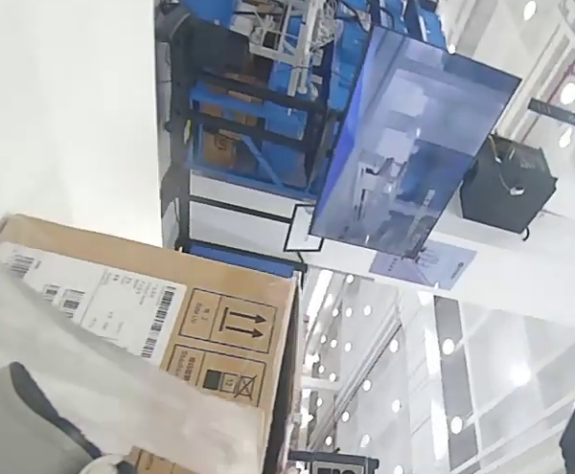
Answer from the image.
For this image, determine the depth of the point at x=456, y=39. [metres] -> 6.019
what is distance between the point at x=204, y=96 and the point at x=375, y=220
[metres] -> 1.311
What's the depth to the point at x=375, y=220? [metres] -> 3.213
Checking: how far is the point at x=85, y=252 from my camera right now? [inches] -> 10.9
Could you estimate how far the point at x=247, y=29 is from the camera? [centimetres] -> 311.2
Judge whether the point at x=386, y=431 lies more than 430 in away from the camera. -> No.
